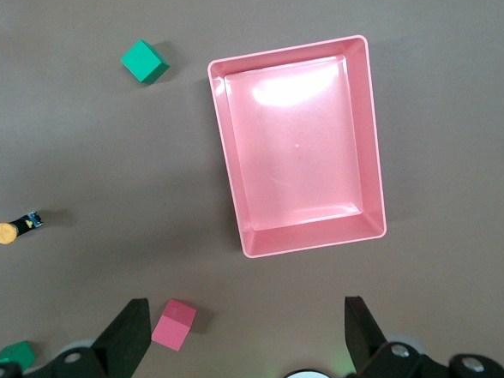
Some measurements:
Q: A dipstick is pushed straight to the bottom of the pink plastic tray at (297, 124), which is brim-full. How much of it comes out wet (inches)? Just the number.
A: 3.6
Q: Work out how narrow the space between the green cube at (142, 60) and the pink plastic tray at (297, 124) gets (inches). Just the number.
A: 3.3
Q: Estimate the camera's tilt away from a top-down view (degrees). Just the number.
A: 14
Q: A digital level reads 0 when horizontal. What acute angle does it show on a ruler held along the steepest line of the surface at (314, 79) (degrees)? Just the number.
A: 0
